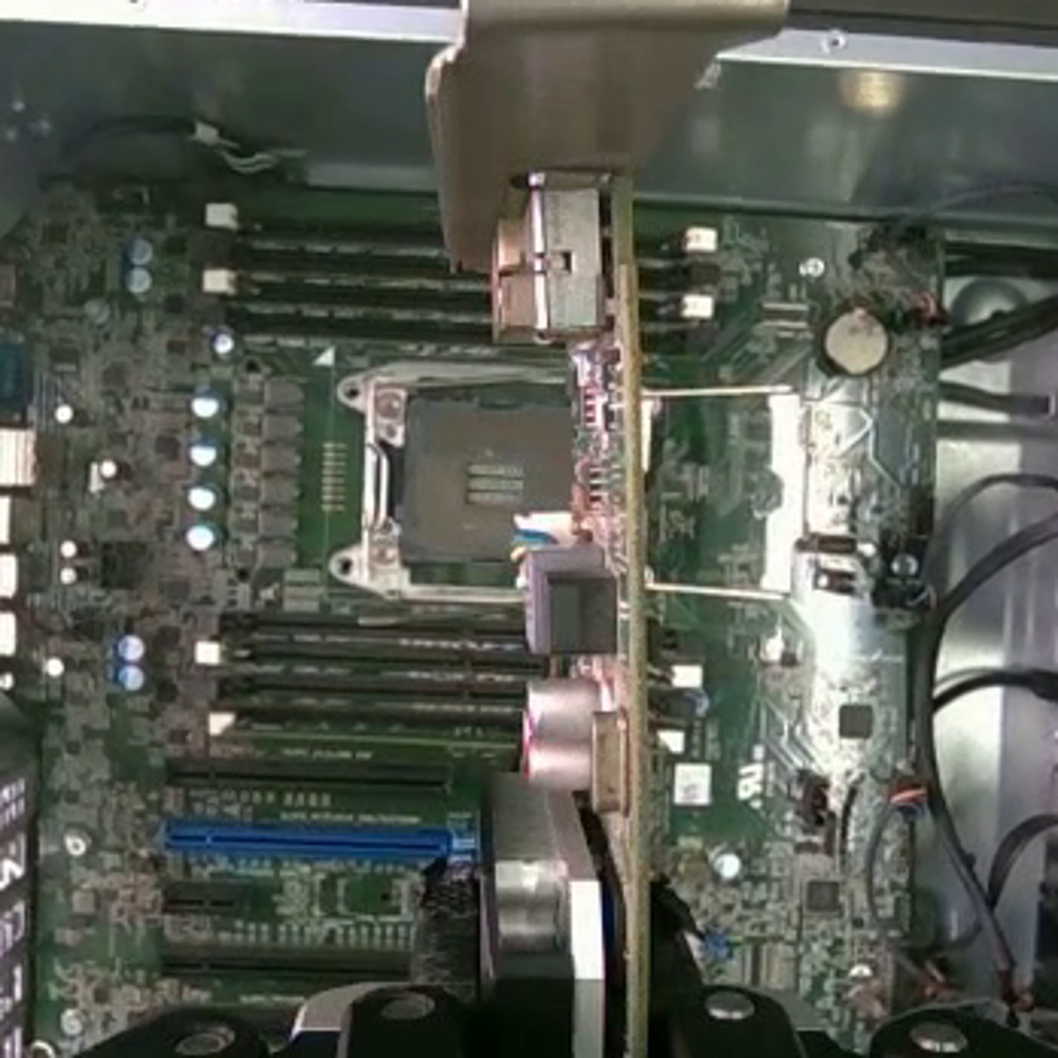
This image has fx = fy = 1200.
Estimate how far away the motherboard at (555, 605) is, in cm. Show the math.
True size ≈ 28.6 cm
Endpoints: (19, 616), (921, 599)
Size in the image = √((921 − 19)² + (616 − 599)²) = 902 px
Depth = focal length × true size / size in the image = 1200 × 28.6 / 902 = 38.0 cm
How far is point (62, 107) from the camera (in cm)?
30.4
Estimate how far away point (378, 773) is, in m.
0.382
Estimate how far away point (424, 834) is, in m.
0.384
